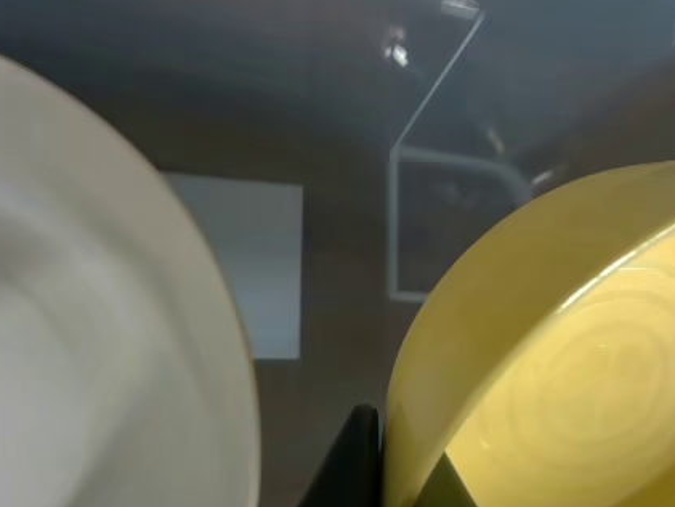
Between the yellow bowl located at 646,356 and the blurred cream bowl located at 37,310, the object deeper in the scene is the blurred cream bowl.
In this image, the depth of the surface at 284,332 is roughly 8 inches.
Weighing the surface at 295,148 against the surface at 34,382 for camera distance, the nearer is the surface at 34,382.
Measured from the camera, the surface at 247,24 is 9 inches away.
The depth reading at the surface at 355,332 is 9 inches.
